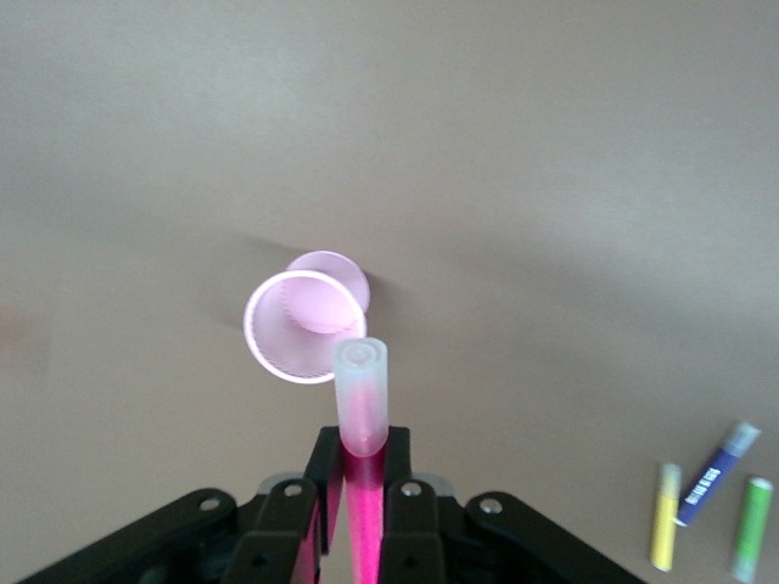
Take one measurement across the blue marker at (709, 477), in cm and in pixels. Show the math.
True span: about 12.7 cm
Edge pixels: (676, 521), (750, 425)
Apparent span = sqrt((750 - 676)^2 + (521 - 425)^2) = 121 px
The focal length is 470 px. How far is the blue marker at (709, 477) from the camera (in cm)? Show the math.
Distance from the camera = focal length * true span / apparent span = 470 * 12.7 / 121 = 49.3 cm
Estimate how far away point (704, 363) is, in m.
0.464
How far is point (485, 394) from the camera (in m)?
0.475
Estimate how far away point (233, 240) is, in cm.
43.5
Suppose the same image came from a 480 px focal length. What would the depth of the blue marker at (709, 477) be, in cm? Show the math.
Distance from the camera = focal length * true span / apparent span = 480 * 12.7 / 121 = 50.4 cm
